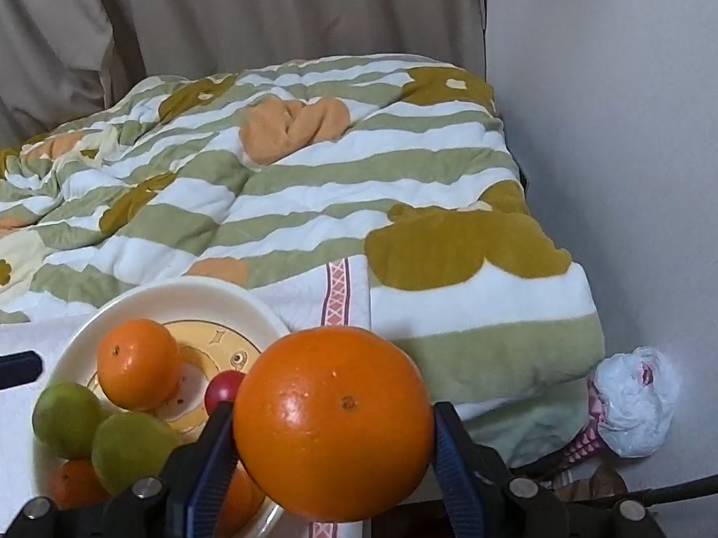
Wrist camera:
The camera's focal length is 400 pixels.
Q: distance from camera to the cream plate? Measure in meters. Leave out the unit.
A: 0.262
Q: Not the length, the width: how wide is the orange near (331, 408)? Measure in meters. Leave out the unit.
A: 0.055
